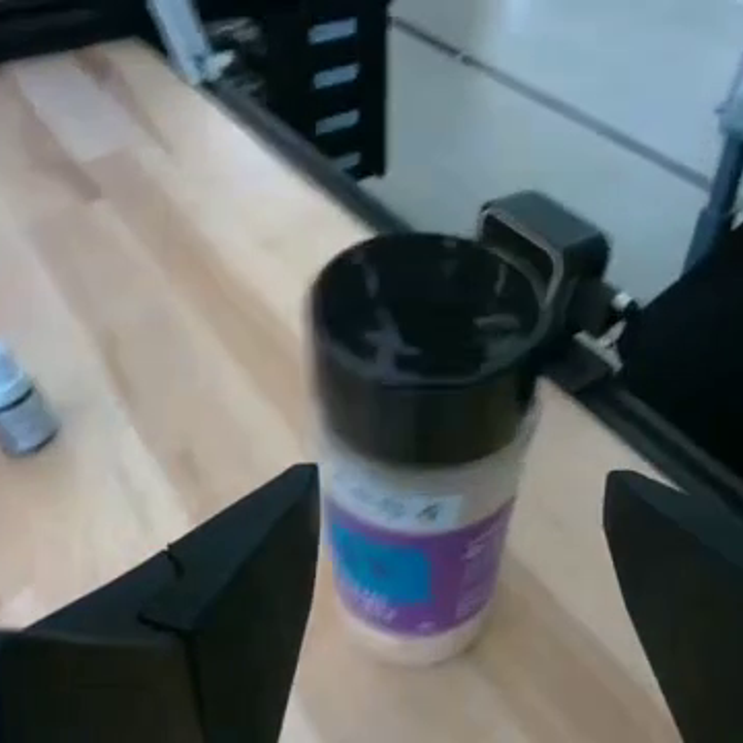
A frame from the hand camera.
Query: left or right for the black frame rail at <647, 413>
Reply in plain English.
Result: Compared with the jaws, the black frame rail at <647, 413> is off to the right.
Query: From the jaws, how far left or right is the spice jar at <420, 486>? Reply in plain English.
Result: To be in line with the spice jar at <420, 486>, the fingertips should slide 0.007 metres to the left.
Query: how far do the fingers have to go forward to get to the spice jar at <420, 486>
Reply in plain English.
Result: The approach-axis offset between the TCP and the spice jar at <420, 486> is 0.013 metres.
